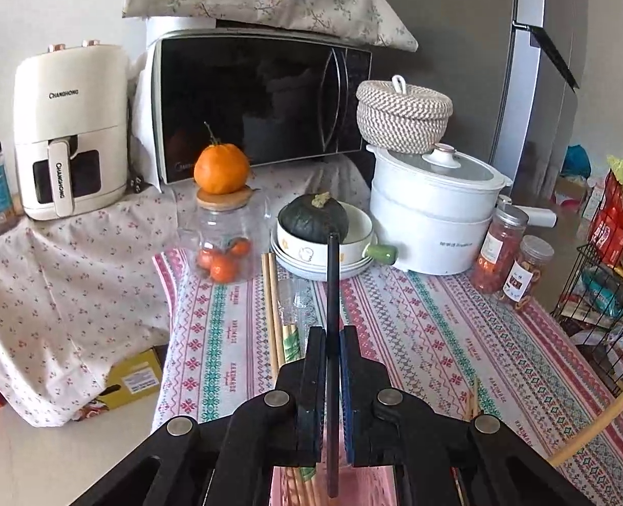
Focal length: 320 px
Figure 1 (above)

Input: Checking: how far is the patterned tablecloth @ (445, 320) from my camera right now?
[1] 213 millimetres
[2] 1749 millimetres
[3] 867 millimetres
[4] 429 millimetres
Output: 4
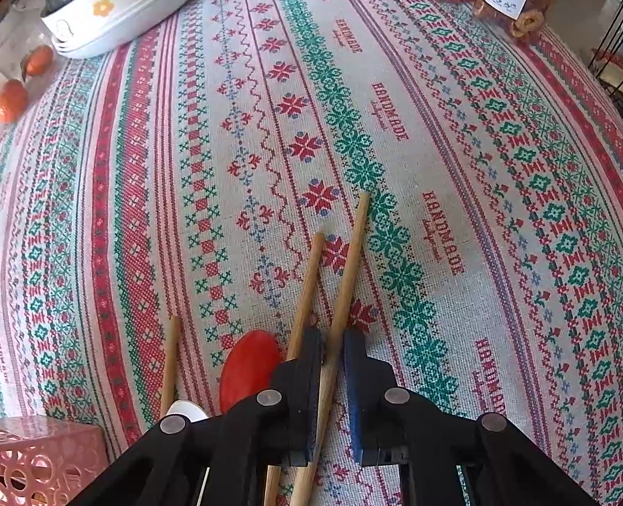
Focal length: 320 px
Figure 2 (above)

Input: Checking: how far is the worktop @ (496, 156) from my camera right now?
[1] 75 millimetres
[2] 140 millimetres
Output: 2
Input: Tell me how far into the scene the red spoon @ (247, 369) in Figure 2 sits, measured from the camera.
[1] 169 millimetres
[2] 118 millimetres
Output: 2
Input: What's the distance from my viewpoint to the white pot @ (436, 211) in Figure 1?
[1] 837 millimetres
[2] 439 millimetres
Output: 2
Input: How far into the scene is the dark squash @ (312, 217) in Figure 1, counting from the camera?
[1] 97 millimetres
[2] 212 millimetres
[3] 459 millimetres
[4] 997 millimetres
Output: 3
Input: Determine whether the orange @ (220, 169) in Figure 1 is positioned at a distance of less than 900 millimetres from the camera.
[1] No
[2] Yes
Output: 2
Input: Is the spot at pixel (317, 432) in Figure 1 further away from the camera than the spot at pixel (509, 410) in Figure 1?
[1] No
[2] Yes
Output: 1
